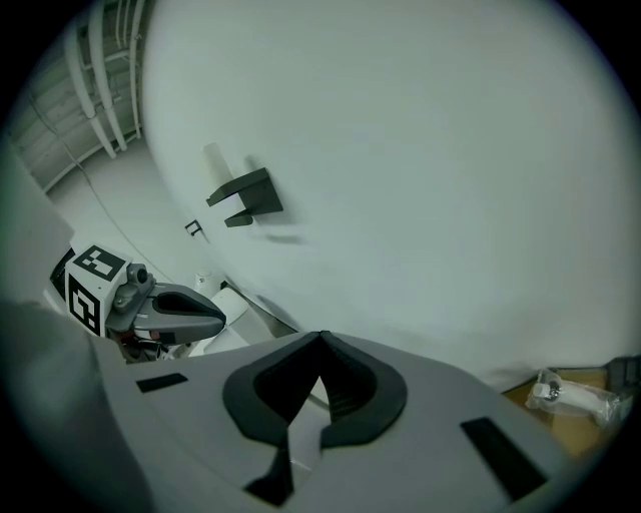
Of the spot at pixel (416, 209) and the spot at pixel (280, 197), which is a longer way from the camera?
spot at pixel (280, 197)

What distance is the spot at pixel (226, 241) from the camera at? [meters]
0.760

Compute the depth of the spot at pixel (246, 312) in camera coordinates. [meters]
0.724

Depth estimate for the spot at pixel (374, 293), please. [meters]
0.318

Tell me which of the spot at pixel (386, 262) and the spot at pixel (366, 168) sits nearer to the lens.
spot at pixel (366, 168)

